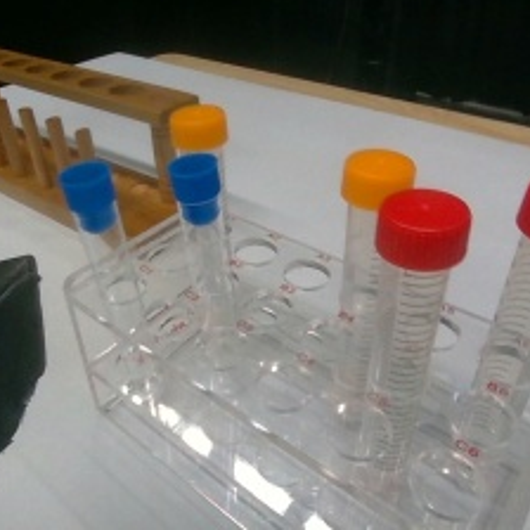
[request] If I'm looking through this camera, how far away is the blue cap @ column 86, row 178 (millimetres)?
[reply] around 160 millimeters
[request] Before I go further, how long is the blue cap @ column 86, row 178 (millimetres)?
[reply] around 22 millimeters
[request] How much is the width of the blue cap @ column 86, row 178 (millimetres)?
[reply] around 14 millimeters
